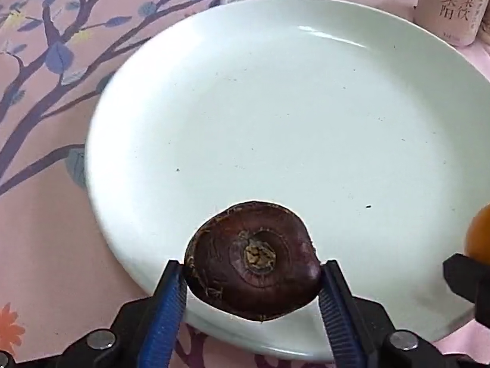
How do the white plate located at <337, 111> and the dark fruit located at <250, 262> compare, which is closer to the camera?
I'd say the dark fruit.

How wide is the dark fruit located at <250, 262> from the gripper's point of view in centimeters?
My estimate is 4.1 centimetres.

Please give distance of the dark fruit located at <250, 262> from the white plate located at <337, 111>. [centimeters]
Somewhere around 14.8 centimetres.

